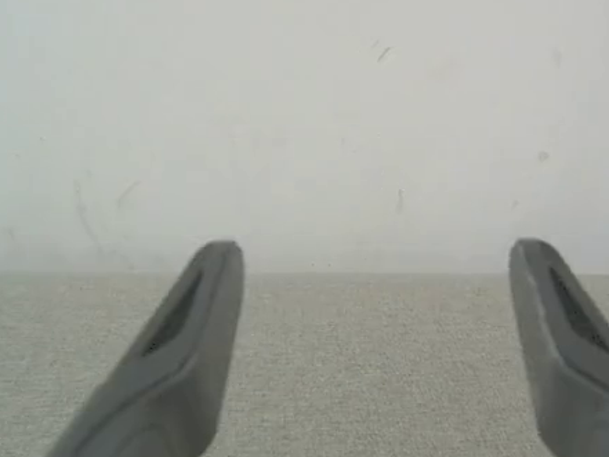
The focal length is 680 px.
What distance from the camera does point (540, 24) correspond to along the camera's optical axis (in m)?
0.515

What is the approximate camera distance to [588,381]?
0.230 feet

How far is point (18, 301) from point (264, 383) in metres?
0.165

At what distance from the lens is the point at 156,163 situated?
1.867 feet

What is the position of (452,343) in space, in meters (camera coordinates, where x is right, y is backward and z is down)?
(0.078, -0.359, 0.061)

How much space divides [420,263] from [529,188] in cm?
12.1

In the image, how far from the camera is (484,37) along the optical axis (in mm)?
520

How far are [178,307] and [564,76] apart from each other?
52.1cm

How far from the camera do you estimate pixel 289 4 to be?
1.652 feet

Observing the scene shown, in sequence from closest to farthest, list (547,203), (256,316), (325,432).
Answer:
(325,432) → (256,316) → (547,203)

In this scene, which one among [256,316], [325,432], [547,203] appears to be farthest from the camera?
[547,203]

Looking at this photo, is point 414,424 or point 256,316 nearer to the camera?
point 414,424

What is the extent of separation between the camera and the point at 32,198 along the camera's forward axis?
583 mm

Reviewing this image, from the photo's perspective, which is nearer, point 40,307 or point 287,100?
point 40,307

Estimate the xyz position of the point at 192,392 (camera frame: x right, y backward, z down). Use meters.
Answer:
(-0.013, -0.082, 0.019)

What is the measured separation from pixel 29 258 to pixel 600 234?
0.509 metres

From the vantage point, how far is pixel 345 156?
571 mm

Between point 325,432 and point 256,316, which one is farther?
point 256,316

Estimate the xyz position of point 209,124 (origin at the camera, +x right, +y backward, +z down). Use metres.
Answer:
(-0.076, -0.553, -0.083)

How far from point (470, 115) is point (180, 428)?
1.673 ft

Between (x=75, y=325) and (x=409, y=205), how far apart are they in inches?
12.09

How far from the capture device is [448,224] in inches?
23.95

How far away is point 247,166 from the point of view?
0.573 m
